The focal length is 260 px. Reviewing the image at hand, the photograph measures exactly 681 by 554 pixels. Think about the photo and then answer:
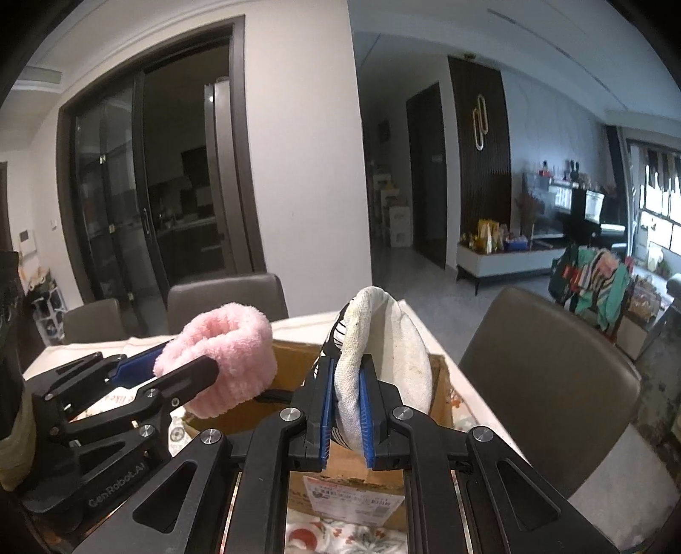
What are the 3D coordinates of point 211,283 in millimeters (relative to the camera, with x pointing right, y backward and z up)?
(-362, -654, 29)

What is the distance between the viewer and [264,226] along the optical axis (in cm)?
132.5

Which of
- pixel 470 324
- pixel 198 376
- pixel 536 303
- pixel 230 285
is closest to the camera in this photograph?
pixel 198 376

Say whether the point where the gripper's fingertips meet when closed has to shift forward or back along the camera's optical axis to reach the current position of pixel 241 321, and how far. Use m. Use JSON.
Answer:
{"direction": "forward", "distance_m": 0.030}

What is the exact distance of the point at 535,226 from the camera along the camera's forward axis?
7.532ft

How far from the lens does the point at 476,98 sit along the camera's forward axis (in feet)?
5.771

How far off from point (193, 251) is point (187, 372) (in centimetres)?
359.3

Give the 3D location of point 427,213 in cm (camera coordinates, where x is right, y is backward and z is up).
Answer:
(103.0, -300.9, 98.7)

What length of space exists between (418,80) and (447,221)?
1.768 m

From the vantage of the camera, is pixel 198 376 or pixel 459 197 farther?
pixel 459 197

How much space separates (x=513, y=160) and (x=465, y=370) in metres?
2.683

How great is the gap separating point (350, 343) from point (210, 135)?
1.736 metres

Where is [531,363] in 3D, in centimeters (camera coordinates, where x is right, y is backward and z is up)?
(31.2, -34.5, -11.5)

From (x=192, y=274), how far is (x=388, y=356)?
3.721 meters

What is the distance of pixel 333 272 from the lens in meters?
1.497

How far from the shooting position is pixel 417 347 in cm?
13.5

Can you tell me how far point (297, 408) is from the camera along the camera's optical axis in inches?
3.33

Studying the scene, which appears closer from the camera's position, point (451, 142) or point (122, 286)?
point (122, 286)

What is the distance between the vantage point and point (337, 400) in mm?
102

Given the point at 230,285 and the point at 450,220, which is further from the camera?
the point at 450,220

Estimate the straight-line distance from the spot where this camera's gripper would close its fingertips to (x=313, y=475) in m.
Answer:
0.093

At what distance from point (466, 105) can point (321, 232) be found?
195.7cm

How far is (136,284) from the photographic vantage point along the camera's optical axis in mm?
1438

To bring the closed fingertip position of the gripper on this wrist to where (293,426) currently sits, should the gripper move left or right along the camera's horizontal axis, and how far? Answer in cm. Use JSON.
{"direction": "left", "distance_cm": 1.7}

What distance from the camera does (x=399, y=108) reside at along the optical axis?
114.74 inches

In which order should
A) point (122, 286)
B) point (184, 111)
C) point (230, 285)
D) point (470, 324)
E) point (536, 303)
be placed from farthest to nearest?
point (184, 111) > point (470, 324) > point (122, 286) > point (230, 285) > point (536, 303)

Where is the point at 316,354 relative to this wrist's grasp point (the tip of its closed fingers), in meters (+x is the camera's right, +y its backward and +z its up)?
(-0.031, -0.156, -0.030)
